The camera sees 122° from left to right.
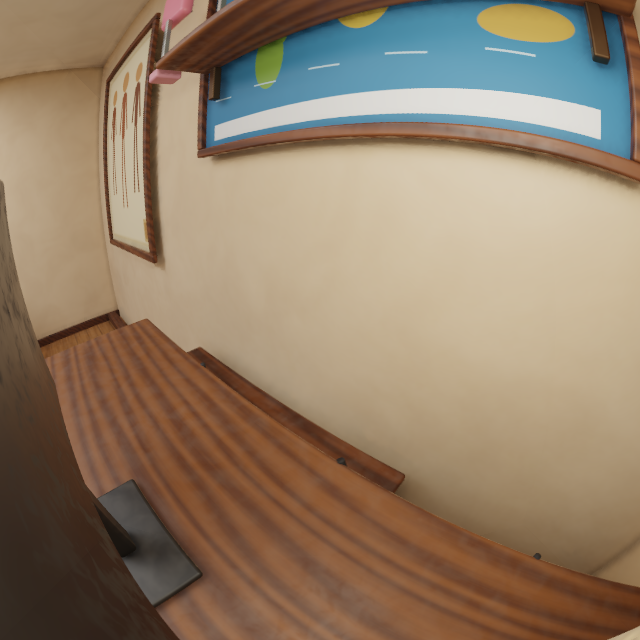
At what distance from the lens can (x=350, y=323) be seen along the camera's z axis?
780mm

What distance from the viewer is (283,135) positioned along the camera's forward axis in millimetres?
638

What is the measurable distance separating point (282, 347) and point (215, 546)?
68.2 cm

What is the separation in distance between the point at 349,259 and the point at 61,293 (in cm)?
302.4

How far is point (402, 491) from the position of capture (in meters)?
0.861

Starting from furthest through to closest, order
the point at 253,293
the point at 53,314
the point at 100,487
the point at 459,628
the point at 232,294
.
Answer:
1. the point at 53,314
2. the point at 232,294
3. the point at 253,293
4. the point at 100,487
5. the point at 459,628

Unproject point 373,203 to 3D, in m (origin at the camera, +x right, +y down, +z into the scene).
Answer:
(0.118, -0.258, 0.623)

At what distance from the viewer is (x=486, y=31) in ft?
0.969

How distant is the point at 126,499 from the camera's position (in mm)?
423

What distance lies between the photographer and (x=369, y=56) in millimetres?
452

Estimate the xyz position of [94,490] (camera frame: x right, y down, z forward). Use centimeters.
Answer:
(-47.2, 35.7, 43.0)

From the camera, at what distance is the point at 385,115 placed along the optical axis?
1.618 ft

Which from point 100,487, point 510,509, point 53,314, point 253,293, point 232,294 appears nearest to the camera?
point 100,487

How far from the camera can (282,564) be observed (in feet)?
1.227

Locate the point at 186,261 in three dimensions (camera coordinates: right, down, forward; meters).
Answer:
(-0.618, -0.271, 1.278)

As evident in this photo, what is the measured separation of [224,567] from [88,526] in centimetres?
28.3

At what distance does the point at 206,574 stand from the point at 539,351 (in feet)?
2.384

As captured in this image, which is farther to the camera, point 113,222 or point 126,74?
point 113,222

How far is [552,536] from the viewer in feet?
1.720

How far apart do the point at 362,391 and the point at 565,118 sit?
0.807 metres

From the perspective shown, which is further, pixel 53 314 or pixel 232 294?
pixel 53 314

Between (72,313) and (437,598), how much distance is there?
343.8cm
